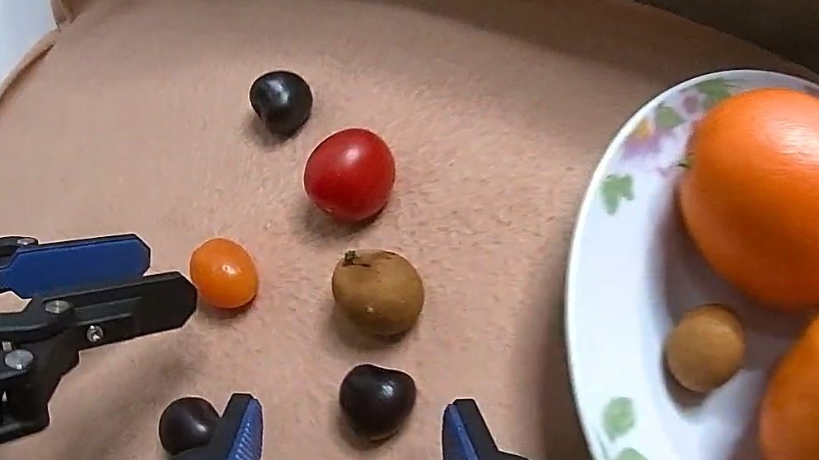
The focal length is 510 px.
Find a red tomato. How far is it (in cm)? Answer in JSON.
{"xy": [350, 169], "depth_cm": 17.0}
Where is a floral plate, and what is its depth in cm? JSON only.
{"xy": [675, 458], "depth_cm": 11.3}
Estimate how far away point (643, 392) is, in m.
0.122
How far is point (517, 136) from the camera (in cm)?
18.0
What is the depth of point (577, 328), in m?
0.124
